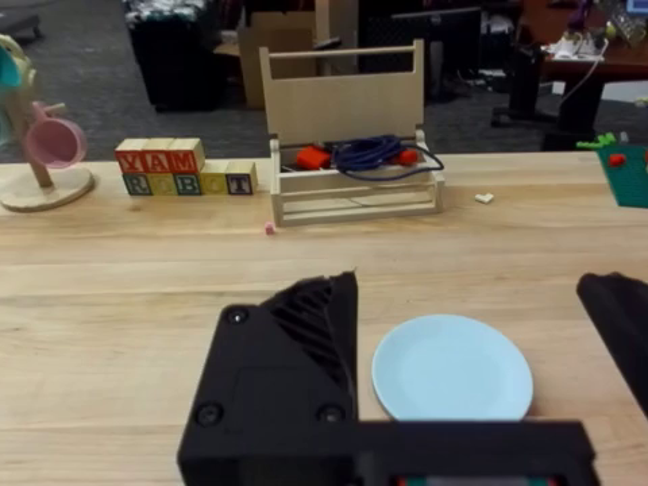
Input: Depth ordering question: pixel (239, 78) in front of the cardboard box @ (284, 41) relative to the camera? (Y/N)
Output: N
Input: How long would a straight line from the cardboard box @ (284, 41) to the reddish-brown wooden desk @ (632, 54) be? Reply in plain English.
Output: 203 cm
Input: Need to know if pixel (57, 380) is further from the camera than pixel (99, 105). (Y/N)
Output: N
